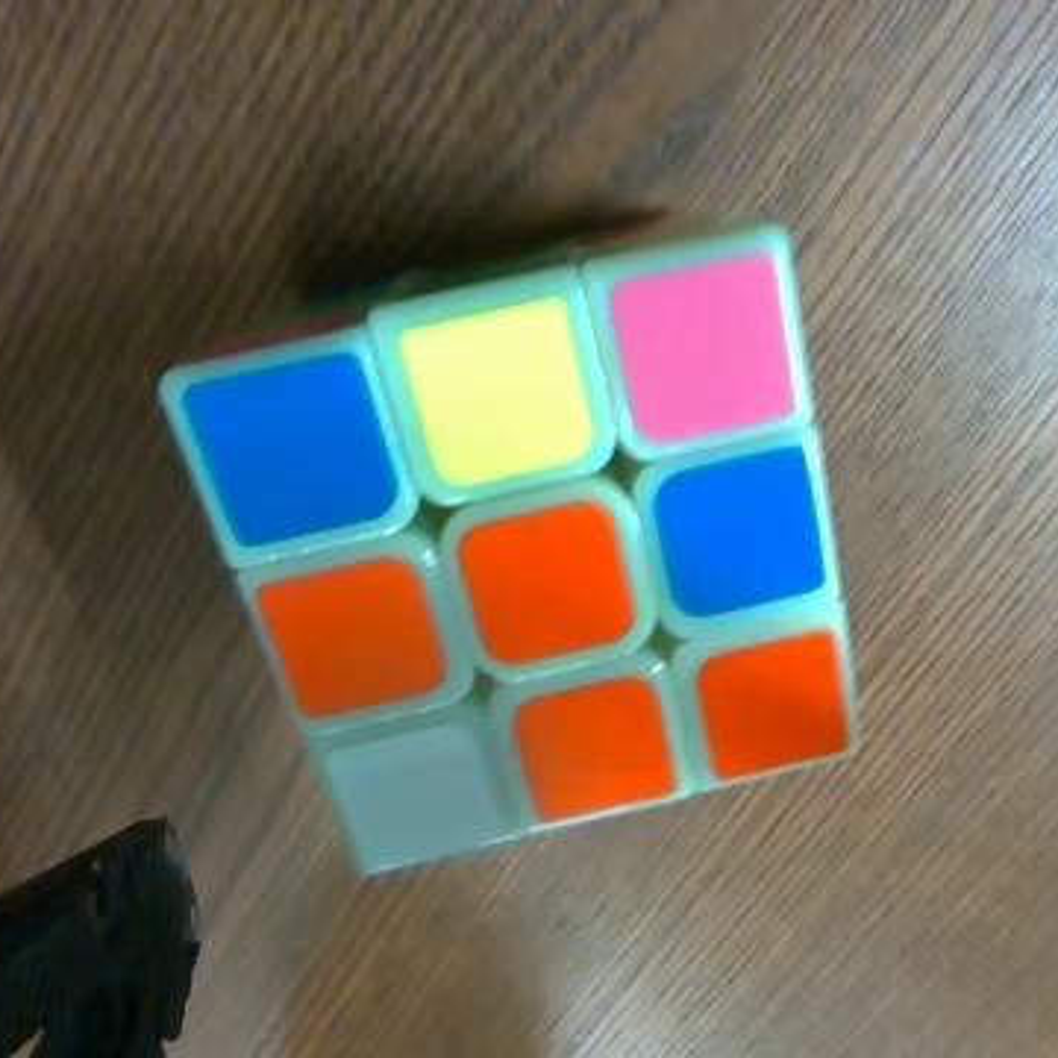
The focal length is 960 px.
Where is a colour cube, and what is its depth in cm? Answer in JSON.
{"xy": [506, 459], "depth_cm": 8.6}
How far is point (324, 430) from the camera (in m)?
0.083
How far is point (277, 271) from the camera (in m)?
0.132
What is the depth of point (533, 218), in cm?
13.4
